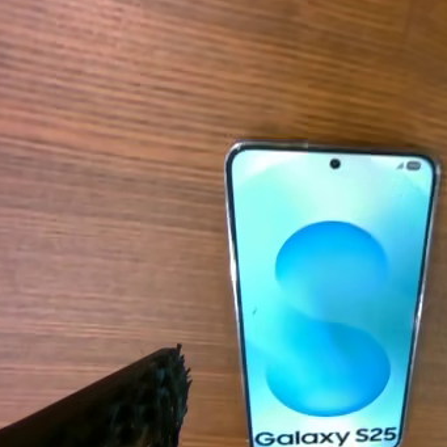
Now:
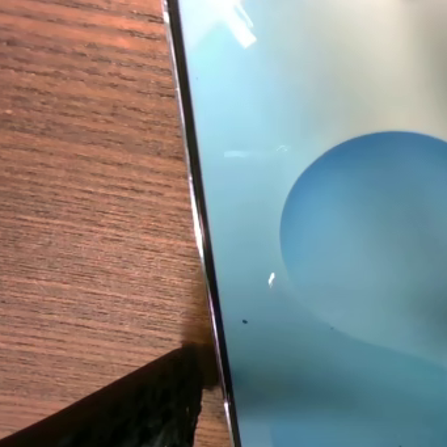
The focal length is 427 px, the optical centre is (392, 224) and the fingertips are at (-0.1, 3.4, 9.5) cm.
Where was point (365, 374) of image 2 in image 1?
[313, 337]
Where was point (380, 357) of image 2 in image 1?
[321, 327]
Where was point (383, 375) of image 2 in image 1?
[323, 337]
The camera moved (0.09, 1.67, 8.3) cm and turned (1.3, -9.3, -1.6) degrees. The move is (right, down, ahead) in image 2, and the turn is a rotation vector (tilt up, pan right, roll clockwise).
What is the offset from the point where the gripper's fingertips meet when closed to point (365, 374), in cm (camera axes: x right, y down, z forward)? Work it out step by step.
Same point in image 1: (313, 337)
Lens distortion: small
With the camera's turn undone = (313, 337) rotated by (-1.3, 9.3, 1.6) degrees = (380, 344)
Parallax in y = 344 - 374 = -30 px
Pixels from centre = 344 - 224 = 120 px
Depth = (focal length * move down - pixels from centre * move ahead) / parallax = (427 * 1.67 - 120 * 8.3) / (-30) = (713.09 - 996) / (-30) = -282.91 / (-30) = 9.4 cm
Right of the camera = (x - centre x) * depth / focal length = (365 - 392) * 9.4 / 427 = -0.6 cm
Down from the camera = (y - centre y) * depth / focal length = (374 - 224) * 9.4 / 427 = 3.3 cm
Offset = (right, down, depth) - fingertips = (-0.6, 3.3, 9.4) - (-0.1, 3.4, 9.5) = (-0.5, -0.1, -0.1) cm
Would closing now pinch that exact spot? yes
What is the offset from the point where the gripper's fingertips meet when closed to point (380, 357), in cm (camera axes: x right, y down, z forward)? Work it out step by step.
Same point in image 1: (321, 327)
Lens distortion: small
With the camera's turn undone = (321, 327) rotated by (-1.3, 9.3, 1.6) degrees = (388, 335)
Parallax in y = 335 - 357 = -22 px
Pixels from centre = 335 - 224 = 111 px
Depth = (focal length * move down - pixels from centre * move ahead) / parallax = (427 * 1.67 - 111 * 8.3) / (-22) = (713.09 - 921.3) / (-22) = -208.21 / (-22) = 9.5 cm
Right of the camera = (x - centre x) * depth / focal length = (380 - 392) * 9.5 / 427 = -0.3 cm
Down from the camera = (y - centre y) * depth / focal length = (357 - 224) * 9.5 / 427 = 3.0 cm
Offset = (right, down, depth) - fingertips = (-0.3, 3.0, 9.5) - (-0.1, 3.4, 9.5) = (-0.2, -0.4, 0.0) cm
Would closing now pinch that exact spot? yes
